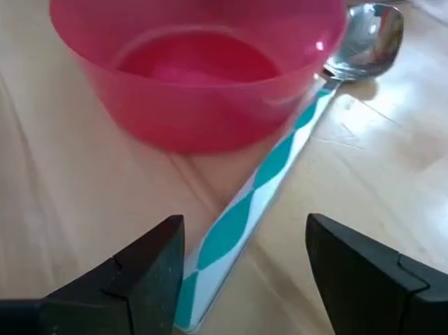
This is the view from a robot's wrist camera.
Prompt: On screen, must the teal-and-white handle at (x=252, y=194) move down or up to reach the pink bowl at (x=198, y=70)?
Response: Up

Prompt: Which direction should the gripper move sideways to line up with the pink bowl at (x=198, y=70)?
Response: Left

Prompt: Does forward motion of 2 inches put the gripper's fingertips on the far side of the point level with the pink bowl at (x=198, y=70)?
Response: No

